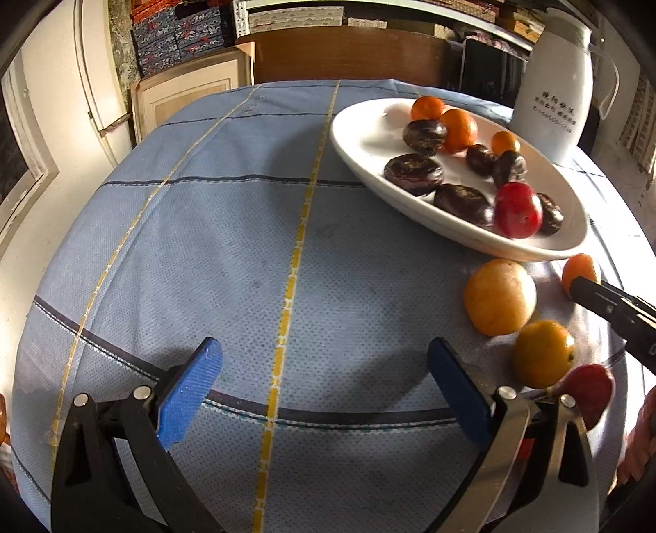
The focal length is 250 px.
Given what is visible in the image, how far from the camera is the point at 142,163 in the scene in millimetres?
242

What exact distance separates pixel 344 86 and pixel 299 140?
0.843 feet

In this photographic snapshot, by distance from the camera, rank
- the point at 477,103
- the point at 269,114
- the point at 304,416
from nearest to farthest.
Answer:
1. the point at 304,416
2. the point at 269,114
3. the point at 477,103

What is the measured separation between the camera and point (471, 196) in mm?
140

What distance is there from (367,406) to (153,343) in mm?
121

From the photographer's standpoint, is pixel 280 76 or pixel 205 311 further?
pixel 280 76

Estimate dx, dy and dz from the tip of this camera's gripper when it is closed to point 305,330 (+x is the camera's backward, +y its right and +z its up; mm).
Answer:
(6, -9, 5)

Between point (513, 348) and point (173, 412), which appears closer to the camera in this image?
point (173, 412)

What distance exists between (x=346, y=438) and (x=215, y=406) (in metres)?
0.06

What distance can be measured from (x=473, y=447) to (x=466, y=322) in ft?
0.23

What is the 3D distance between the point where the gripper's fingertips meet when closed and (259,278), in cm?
4.9

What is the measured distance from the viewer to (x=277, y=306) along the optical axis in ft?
0.43

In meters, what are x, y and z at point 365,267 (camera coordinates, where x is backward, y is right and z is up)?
(-0.146, 0.024, 0.002)

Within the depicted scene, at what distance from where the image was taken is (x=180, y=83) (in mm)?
747

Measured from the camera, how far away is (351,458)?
3.41 inches

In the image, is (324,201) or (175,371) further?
(324,201)

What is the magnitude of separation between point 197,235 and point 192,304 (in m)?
0.06

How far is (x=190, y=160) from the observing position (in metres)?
0.23

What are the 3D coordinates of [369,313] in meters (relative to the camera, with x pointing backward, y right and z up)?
(-0.129, 0.023, -0.023)

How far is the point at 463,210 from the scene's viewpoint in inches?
5.17

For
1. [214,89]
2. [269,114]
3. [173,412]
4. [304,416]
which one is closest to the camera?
[173,412]

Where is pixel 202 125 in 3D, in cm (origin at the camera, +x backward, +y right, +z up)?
(-29.3, -17.8, 21.0)

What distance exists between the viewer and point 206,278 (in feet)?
0.47

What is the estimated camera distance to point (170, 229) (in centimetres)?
17.0

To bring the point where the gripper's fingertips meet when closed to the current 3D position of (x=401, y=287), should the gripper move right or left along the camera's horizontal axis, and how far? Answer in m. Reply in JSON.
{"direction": "right", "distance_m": 0.043}

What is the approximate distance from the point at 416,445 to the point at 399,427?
13 millimetres

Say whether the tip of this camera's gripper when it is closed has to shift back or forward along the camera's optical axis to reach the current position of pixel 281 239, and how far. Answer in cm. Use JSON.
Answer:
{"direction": "forward", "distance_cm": 2.9}
